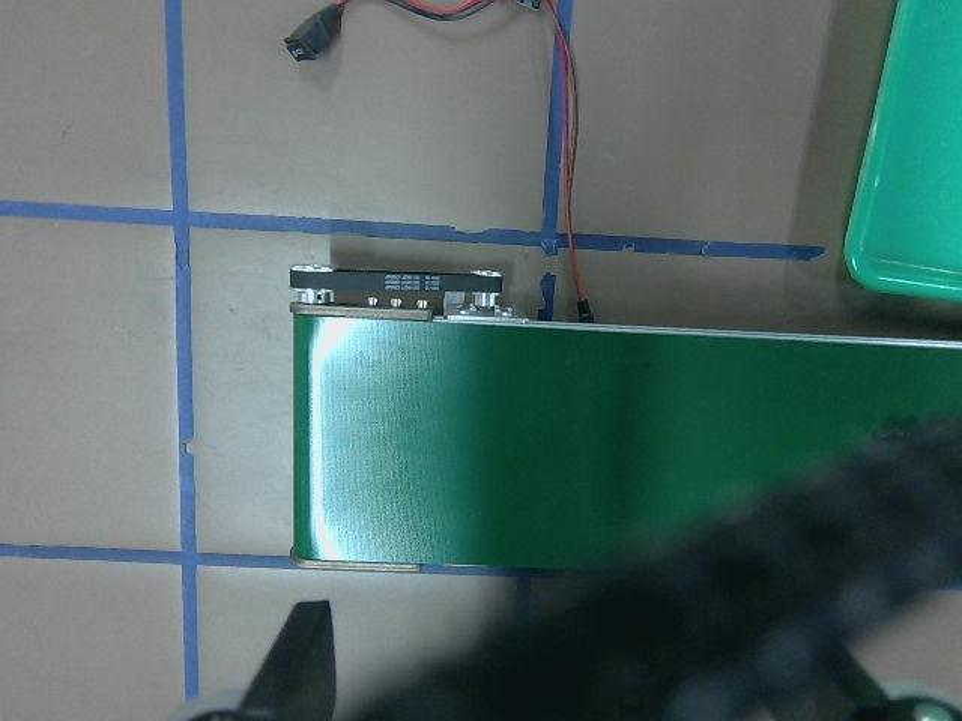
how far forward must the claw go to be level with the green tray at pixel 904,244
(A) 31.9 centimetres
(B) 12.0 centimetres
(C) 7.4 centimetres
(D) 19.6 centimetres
(A)
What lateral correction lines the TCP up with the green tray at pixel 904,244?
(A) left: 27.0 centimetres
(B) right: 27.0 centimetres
(B)
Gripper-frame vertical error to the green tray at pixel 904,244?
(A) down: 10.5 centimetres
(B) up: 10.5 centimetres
(B)
